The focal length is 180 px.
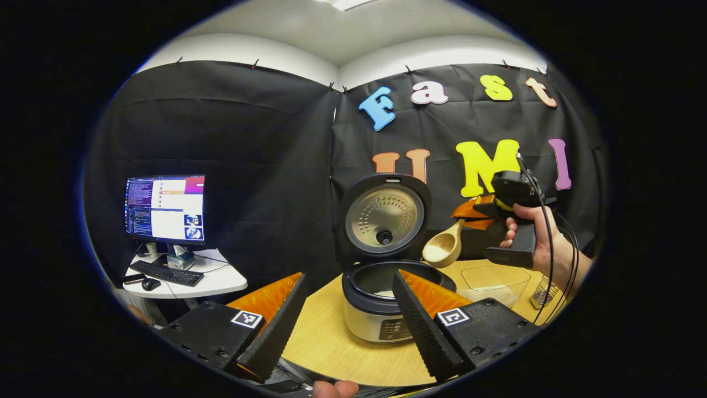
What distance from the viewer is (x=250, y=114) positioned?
69.9 cm

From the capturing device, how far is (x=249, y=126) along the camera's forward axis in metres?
0.716

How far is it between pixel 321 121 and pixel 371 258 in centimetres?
99.8

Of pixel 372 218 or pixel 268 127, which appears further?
pixel 268 127

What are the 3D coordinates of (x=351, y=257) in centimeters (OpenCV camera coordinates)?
(-0.2, 15.8, 41.2)

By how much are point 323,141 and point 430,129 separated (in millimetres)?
638

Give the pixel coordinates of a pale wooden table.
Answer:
(326, 342)

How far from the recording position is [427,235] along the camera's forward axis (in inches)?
29.15

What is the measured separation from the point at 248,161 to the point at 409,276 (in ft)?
2.928

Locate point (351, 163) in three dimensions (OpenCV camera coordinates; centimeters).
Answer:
(-0.2, -24.7, 100.3)

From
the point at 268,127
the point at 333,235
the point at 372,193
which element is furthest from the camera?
the point at 333,235

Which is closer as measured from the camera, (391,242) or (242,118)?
(391,242)

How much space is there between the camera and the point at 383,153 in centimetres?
92.5

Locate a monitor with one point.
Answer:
[164, 207]

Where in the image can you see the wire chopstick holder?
[544, 290]

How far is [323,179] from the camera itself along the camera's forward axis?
40.54 inches

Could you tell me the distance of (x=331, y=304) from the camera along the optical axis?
40.3 centimetres

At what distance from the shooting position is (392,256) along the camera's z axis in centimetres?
41.4

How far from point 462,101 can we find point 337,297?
1.096m

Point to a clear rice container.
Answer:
[493, 283]

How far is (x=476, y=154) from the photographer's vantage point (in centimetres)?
61.4
